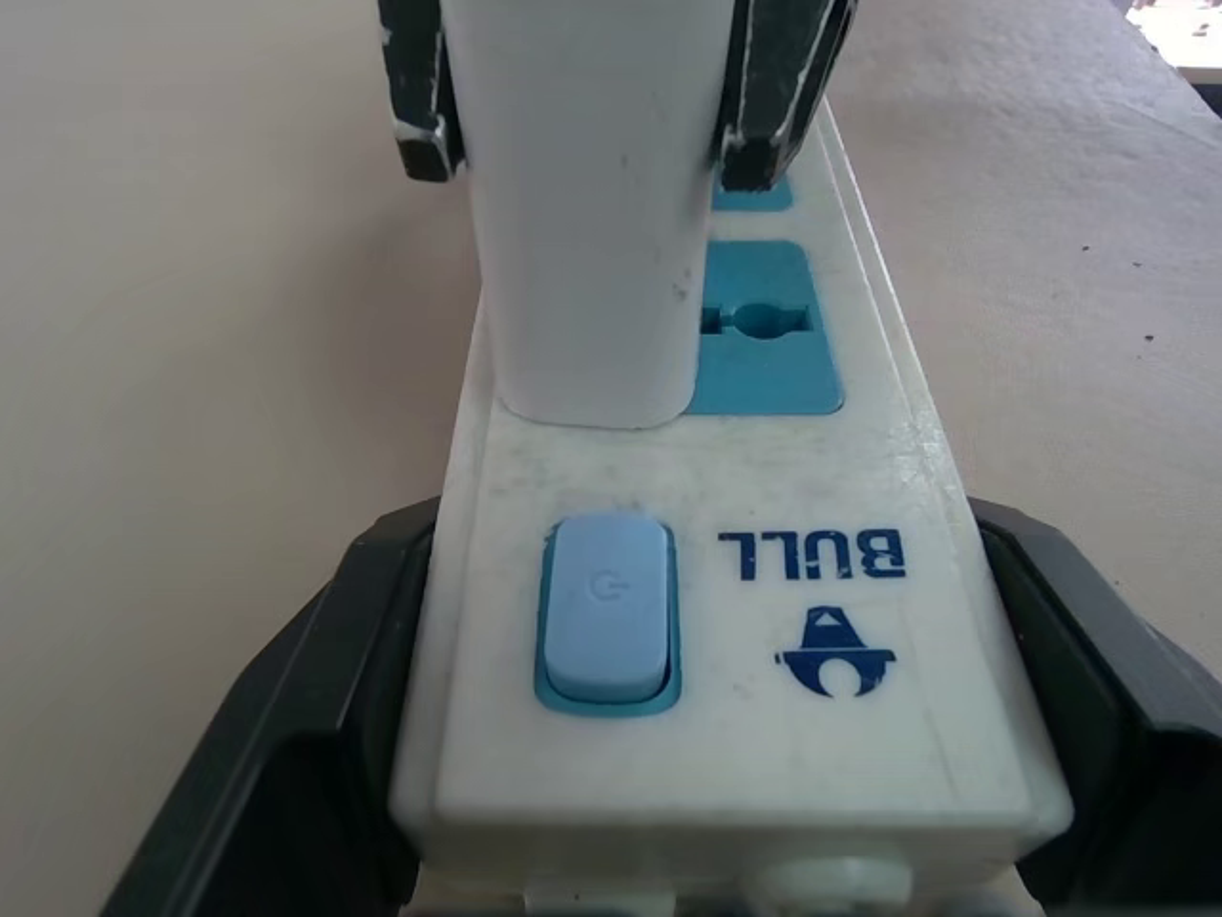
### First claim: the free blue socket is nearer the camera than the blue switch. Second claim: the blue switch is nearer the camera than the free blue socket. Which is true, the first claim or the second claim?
the second claim

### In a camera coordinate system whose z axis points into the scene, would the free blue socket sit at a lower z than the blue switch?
no

